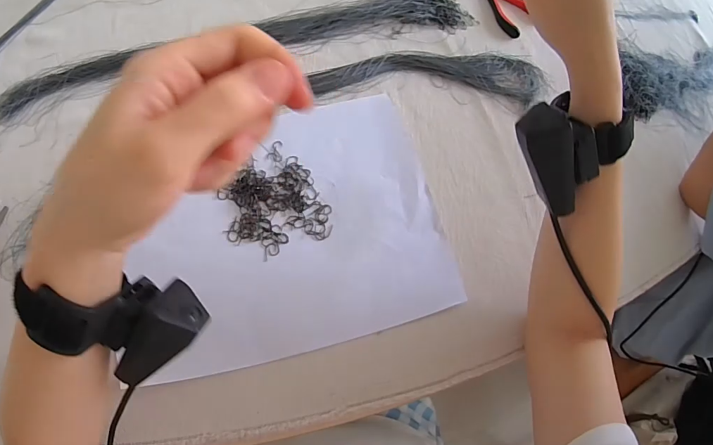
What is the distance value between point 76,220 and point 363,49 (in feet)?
1.176

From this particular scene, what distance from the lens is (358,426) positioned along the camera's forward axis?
0.449 m

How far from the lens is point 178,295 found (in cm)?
19.9

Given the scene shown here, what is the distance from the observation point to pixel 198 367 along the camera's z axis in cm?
30.4

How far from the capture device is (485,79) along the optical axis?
0.439 m

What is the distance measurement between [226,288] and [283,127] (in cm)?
15.4

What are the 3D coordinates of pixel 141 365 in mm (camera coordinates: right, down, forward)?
(-114, 81, 206)

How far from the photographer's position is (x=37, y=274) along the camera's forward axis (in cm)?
15.2

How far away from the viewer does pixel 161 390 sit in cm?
29.8

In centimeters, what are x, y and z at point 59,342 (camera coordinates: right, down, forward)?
(-13.6, 6.0, 16.2)

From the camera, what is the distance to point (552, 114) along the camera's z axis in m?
0.236

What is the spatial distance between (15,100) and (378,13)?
40.5 cm

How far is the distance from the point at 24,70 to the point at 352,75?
361 millimetres

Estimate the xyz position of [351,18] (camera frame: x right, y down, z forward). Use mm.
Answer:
(5, -218, 432)

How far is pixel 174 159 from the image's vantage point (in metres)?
0.140

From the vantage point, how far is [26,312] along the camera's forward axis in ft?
0.510
